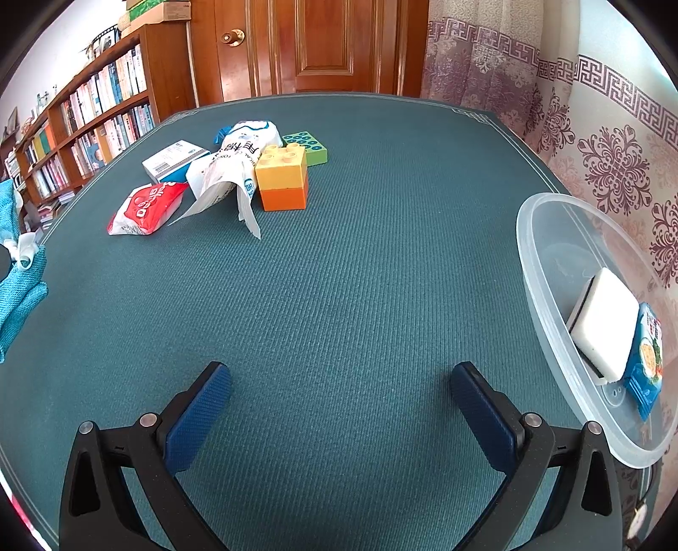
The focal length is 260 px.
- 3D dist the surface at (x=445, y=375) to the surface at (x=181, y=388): 12.9 cm
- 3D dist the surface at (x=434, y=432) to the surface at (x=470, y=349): 4.7 cm
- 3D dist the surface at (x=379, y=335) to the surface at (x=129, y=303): 16.3 cm
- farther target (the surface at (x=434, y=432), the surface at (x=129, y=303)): the surface at (x=129, y=303)
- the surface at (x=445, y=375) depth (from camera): 11.1 cm
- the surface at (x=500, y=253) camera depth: 15.9 cm
